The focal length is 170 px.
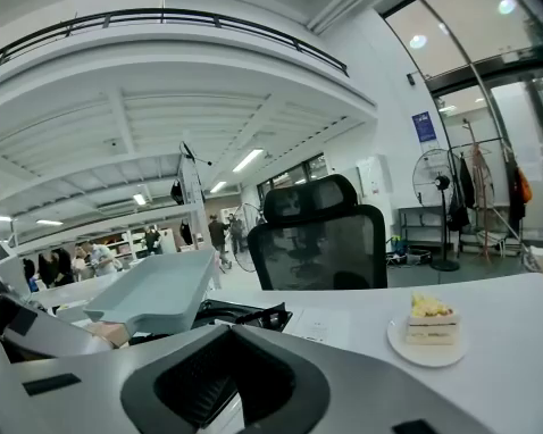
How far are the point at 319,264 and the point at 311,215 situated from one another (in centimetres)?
18.3

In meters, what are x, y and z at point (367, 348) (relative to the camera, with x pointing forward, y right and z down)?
(0.240, 0.180, 0.217)

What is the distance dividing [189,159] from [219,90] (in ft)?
4.50

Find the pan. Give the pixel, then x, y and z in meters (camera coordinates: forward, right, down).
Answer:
[158,288], at (0.242, -0.195, 0.123)

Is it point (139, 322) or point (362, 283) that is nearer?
point (139, 322)

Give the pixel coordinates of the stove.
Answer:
(242, 314)

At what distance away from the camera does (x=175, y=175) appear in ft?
4.96

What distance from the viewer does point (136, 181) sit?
1299 millimetres

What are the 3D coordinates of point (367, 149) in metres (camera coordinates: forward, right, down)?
(3.173, 1.851, -1.300)

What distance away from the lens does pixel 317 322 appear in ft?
0.77

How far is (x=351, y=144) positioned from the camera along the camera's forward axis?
134.46 inches

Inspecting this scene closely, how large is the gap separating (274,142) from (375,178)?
2.23 m

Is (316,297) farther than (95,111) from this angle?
No

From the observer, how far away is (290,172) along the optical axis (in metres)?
4.72

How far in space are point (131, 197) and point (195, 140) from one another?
2414 millimetres

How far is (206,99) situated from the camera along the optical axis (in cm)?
190.6

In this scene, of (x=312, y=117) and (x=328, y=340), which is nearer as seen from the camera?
(x=328, y=340)

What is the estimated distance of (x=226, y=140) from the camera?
3.21 metres

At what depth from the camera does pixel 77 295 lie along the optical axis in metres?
0.55
